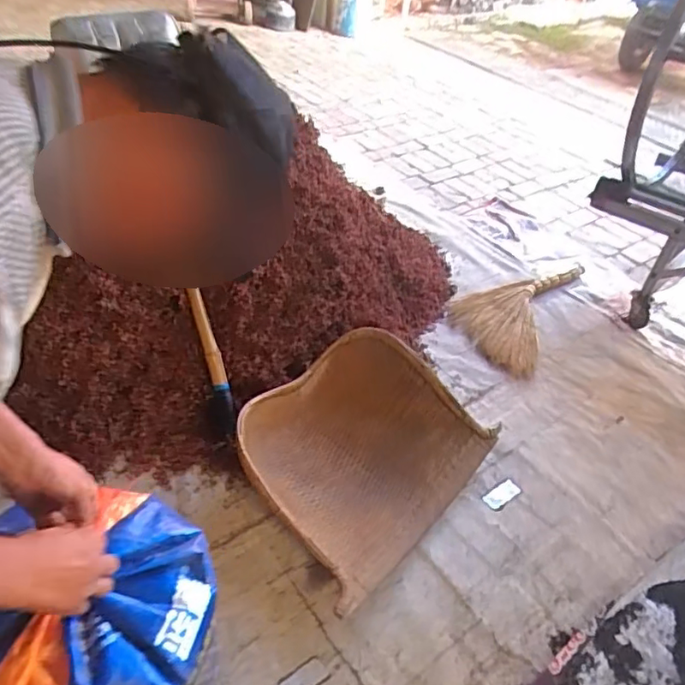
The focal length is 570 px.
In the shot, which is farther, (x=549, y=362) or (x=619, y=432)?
(x=549, y=362)

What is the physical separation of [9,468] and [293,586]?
811 millimetres

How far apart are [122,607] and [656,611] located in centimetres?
125.3

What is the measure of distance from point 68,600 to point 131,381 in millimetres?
1047

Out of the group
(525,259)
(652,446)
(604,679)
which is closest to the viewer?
(604,679)

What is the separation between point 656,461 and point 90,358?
1.62 m

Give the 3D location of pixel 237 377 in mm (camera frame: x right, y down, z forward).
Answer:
(-304, 100, 1659)

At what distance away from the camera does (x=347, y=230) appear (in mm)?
1859

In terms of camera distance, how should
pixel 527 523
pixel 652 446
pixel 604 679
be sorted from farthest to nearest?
pixel 652 446, pixel 527 523, pixel 604 679

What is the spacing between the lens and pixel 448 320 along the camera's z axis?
6.599 ft

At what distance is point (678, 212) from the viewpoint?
1.82 m

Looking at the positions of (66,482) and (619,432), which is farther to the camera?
(619,432)

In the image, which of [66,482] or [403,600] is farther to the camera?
[403,600]

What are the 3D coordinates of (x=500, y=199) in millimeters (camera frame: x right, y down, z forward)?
(717, -647, 2600)

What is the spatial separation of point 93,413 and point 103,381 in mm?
90

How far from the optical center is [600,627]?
132.6cm

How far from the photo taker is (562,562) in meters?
1.45

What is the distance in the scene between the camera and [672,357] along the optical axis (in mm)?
2003

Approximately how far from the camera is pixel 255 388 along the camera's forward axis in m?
1.68

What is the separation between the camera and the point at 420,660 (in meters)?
1.25

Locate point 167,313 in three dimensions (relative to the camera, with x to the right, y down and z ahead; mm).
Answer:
(-482, -79, 1575)

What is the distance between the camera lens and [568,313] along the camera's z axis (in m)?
2.09

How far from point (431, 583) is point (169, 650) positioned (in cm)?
83.2
